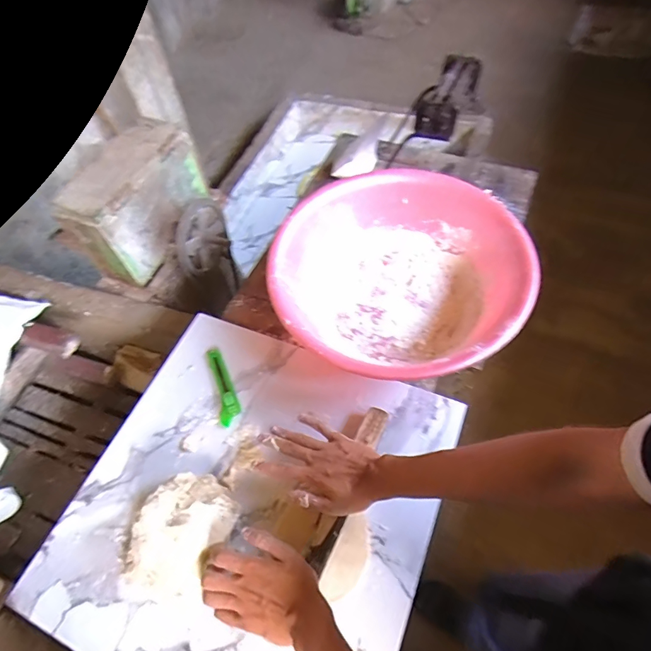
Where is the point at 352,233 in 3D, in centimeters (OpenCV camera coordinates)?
(5.4, -18.1, 82.2)

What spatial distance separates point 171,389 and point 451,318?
0.499 m

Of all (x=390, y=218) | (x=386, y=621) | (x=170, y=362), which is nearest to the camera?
(x=386, y=621)

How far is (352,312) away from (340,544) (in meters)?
0.378

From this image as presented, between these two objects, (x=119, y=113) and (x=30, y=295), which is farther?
(x=119, y=113)

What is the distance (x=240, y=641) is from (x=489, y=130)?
2226mm

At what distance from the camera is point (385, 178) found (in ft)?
2.609

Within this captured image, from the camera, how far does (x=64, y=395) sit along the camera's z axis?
3.799 ft

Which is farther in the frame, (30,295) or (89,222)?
(30,295)

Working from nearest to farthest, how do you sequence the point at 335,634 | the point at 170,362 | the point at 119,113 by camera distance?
1. the point at 335,634
2. the point at 170,362
3. the point at 119,113

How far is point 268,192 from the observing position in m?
2.229

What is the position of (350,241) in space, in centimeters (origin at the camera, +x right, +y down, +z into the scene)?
(4.8, -16.3, 81.4)

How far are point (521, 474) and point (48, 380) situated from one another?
1.221m

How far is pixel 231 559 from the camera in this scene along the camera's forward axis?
19.53 inches

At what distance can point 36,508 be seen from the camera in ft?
3.240

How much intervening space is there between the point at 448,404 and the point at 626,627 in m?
0.322

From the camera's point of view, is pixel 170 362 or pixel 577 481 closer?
pixel 577 481

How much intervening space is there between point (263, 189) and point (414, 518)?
195.6cm

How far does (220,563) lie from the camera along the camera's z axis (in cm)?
49.6

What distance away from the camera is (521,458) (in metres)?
0.397

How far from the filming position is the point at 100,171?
0.941 meters

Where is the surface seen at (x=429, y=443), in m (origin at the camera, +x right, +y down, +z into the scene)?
(0.157, 0.177, 0.631)

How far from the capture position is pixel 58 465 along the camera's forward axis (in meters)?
1.051
